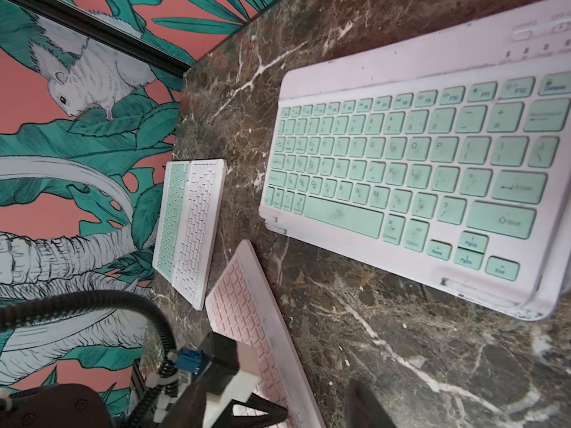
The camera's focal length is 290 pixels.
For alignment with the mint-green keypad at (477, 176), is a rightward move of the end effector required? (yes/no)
Yes.
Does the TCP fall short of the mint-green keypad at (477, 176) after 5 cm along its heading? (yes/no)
Yes.
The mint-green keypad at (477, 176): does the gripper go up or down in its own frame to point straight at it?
Up.
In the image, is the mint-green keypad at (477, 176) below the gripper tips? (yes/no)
No.
